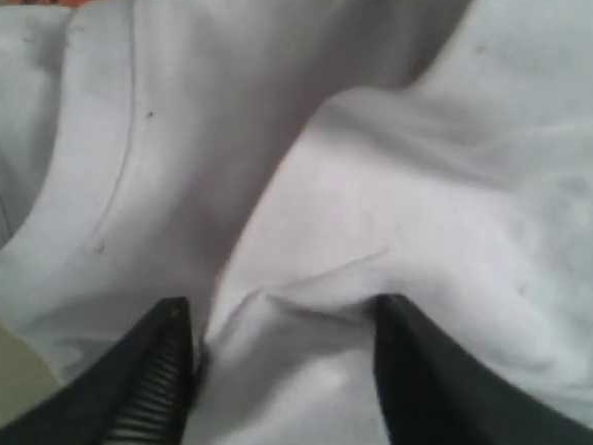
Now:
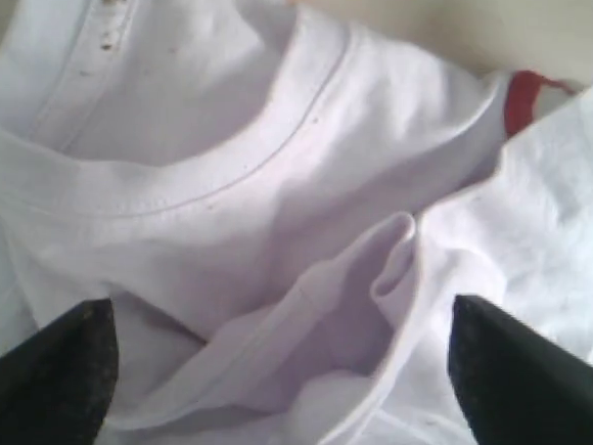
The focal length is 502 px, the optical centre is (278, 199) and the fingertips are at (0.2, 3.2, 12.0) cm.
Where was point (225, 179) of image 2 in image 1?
[90, 222]
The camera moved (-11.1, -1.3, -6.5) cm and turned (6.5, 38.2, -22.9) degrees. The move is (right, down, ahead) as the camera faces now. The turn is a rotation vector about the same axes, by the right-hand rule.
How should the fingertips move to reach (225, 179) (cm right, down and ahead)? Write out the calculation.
In image 1: (90, 222)
Lens distortion: small
With the camera's turn undone = (90, 222) rotated by (-6.5, -38.2, 22.9) degrees = (-538, 81)
Shift in x = -538 - 225 = -763 px
Pixels from centre = -538 - 278 = -816 px
Depth = (focal length * move right - pixels from centre * move ahead) / shift = (502 * (-11.1) - (-816) * (-6.5)) / (-763) = (-5572.2 - 5304) / (-763) = -10876.2 / (-763) = 14.3 cm
Right of the camera = (x - centre x) * depth / focal length = (225 - 278) * 14.3 / 502 = -1.5 cm
Down from the camera = (y - centre y) * depth / focal length = (179 - 199) * 14.3 / 502 = -0.6 cm
From the fingertips = (right, down, depth) - fingertips = (-1.5, -0.6, 14.3) - (0.2, 3.2, 12.0) = (-1.7, -3.8, 2.3) cm
Between the fingers? no
